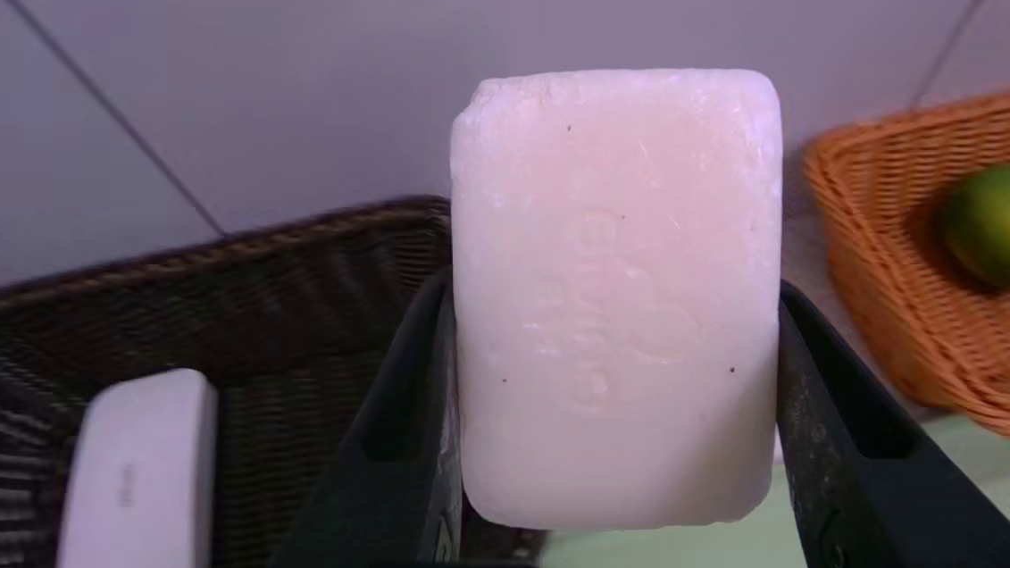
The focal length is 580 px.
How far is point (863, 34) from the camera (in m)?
0.299
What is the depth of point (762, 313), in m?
0.110
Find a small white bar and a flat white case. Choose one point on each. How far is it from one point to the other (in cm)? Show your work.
Small white bar: at (617, 301), depth ≈ 10.9 cm
Flat white case: at (135, 497), depth ≈ 28.7 cm
Gap in the image plane ≈ 24.8 cm
Depth gap = 28.7 - 10.9 = 17.8 cm
Distance = sqrt(gap in the image plane^2 + depth gap^2) = sqrt(24.8^2 + 17.8^2) = 30.5 cm
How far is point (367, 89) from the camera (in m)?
0.249
